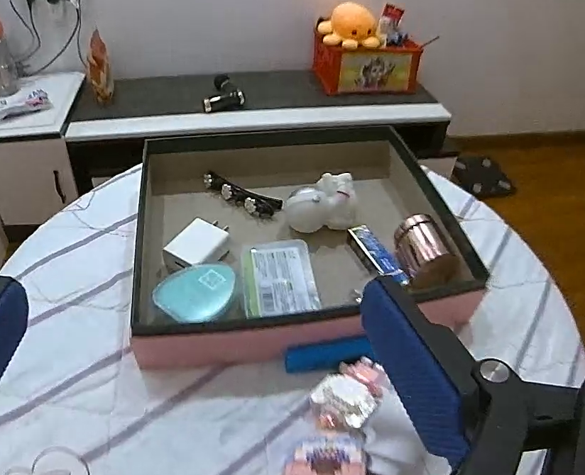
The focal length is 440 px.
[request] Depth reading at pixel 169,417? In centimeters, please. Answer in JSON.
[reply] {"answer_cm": 28.5}
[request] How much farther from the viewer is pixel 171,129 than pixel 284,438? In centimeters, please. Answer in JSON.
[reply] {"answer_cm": 82.3}
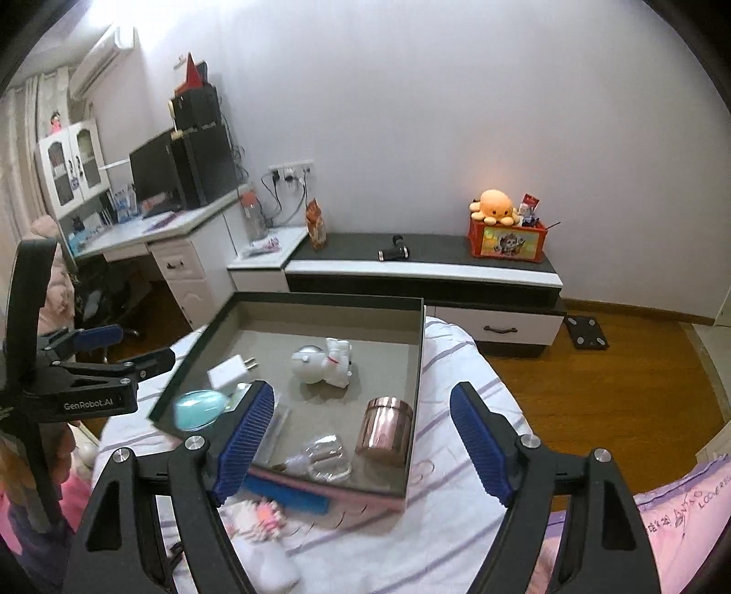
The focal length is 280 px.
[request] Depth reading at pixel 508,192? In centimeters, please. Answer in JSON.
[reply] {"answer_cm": 107.8}
